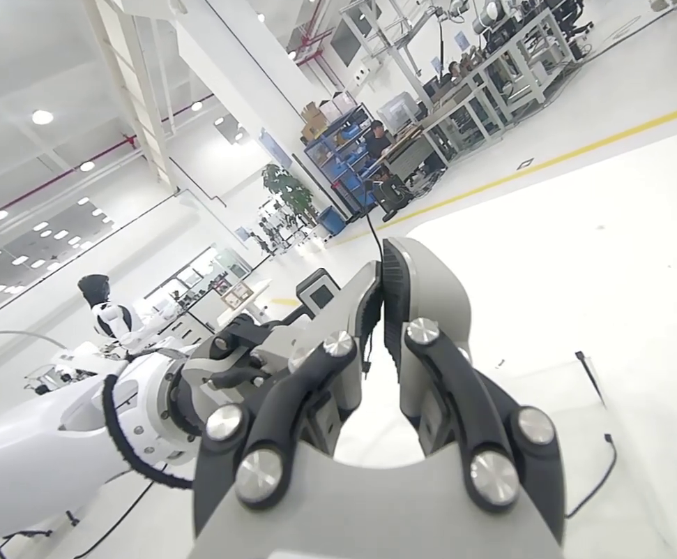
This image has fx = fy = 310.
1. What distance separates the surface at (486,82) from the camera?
323.2 cm.
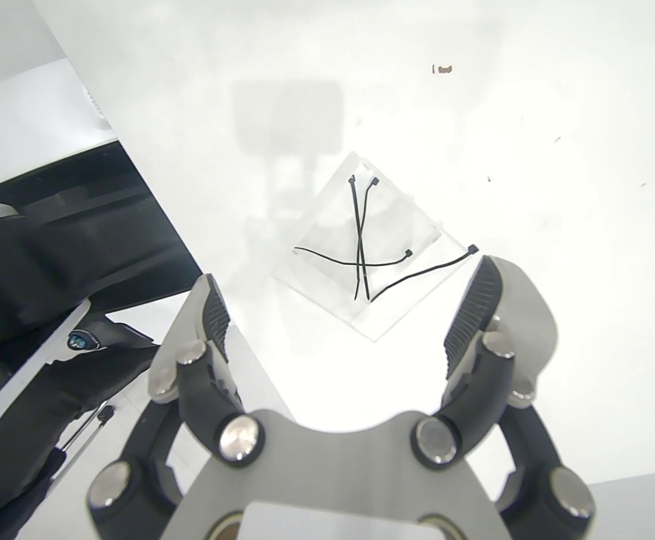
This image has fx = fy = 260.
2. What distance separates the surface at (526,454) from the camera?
6.8 cm.
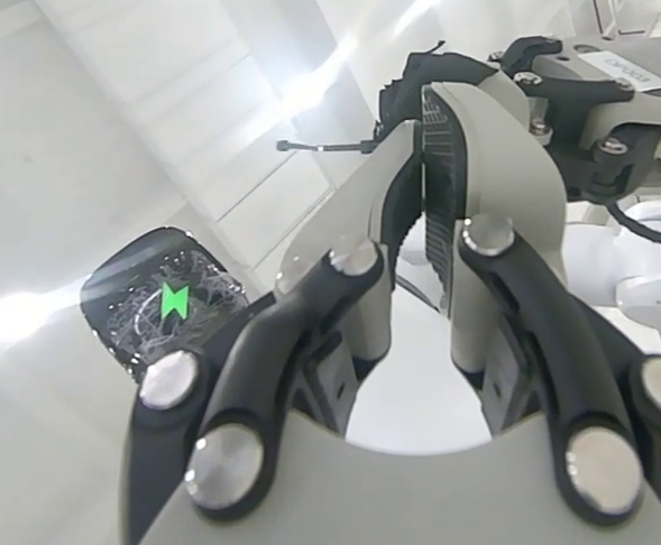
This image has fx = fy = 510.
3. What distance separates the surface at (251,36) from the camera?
308.6 cm.
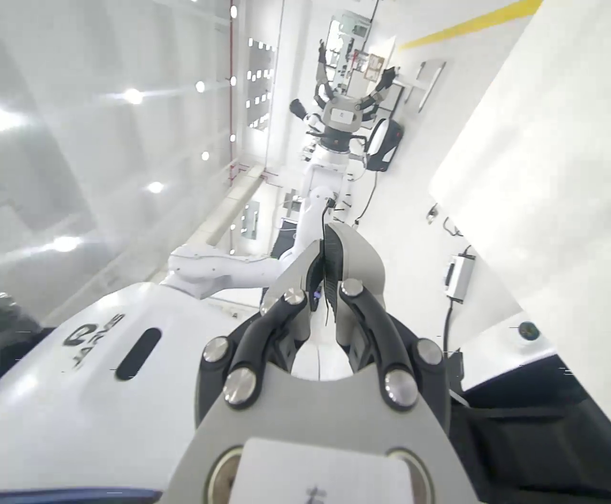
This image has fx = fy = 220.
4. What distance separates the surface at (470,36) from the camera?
189.2 cm.
